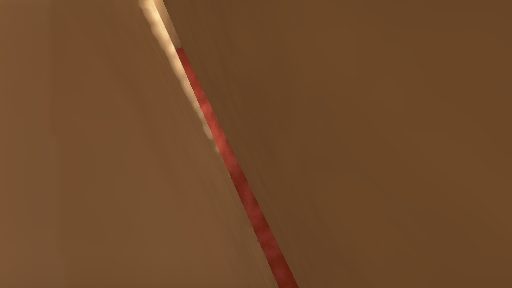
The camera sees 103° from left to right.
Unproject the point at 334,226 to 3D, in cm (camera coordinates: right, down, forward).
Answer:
(16.5, 17.3, 42.8)

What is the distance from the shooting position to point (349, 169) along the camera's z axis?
11.07 inches

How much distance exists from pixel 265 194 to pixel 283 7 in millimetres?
1293

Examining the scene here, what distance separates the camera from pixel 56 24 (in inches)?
4.32

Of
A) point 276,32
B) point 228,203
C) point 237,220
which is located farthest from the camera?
point 237,220

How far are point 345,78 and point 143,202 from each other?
8.37 inches

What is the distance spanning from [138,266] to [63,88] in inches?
3.38

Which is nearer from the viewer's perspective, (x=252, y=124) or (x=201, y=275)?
(x=201, y=275)

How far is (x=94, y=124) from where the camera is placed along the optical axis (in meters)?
0.103

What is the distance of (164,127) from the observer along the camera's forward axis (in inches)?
9.89

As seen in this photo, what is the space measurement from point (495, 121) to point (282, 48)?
0.258 metres

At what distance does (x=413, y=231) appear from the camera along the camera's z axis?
0.215 meters

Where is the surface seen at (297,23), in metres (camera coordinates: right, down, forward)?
(0.051, -0.149, 0.252)

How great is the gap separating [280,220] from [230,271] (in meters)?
1.063

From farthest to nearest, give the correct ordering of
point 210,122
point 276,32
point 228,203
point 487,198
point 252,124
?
point 210,122, point 252,124, point 228,203, point 276,32, point 487,198

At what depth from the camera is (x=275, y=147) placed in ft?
2.015

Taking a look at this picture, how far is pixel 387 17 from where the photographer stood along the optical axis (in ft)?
0.486

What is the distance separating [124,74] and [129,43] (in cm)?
11.2

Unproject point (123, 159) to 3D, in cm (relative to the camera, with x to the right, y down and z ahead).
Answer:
(-7.6, 0.9, 11.7)

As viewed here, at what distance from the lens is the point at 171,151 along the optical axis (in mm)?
233

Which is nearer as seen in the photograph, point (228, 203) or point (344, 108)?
point (344, 108)

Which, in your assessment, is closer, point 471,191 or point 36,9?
point 36,9

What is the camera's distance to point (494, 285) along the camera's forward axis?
15.7 cm
